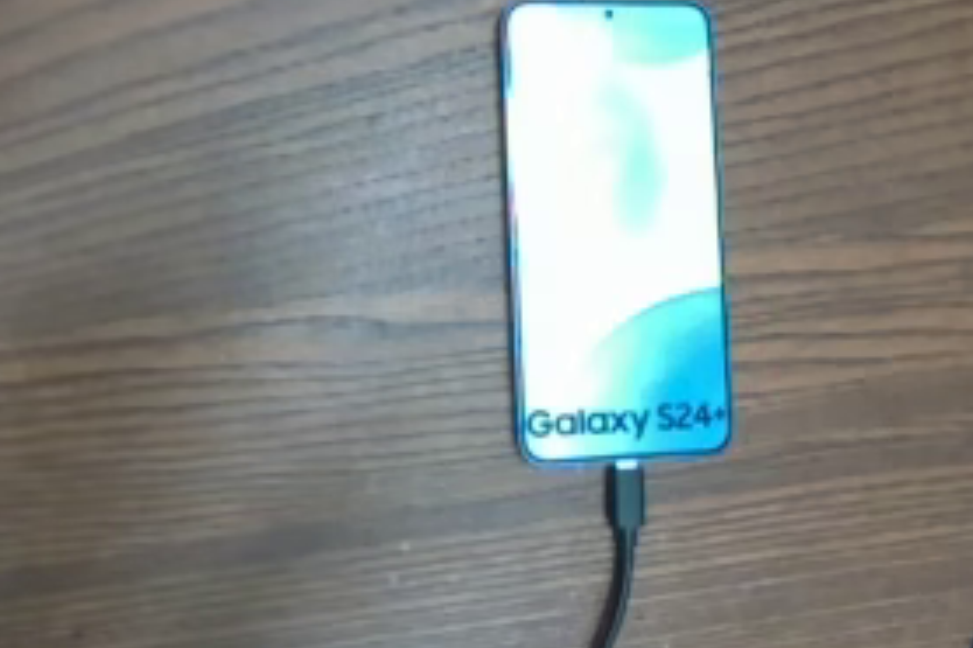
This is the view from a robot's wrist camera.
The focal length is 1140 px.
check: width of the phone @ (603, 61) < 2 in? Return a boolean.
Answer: False
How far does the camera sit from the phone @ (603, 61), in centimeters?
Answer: I'd estimate 39.8 cm.
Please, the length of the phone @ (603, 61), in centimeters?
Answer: Estimated 15.8 cm.
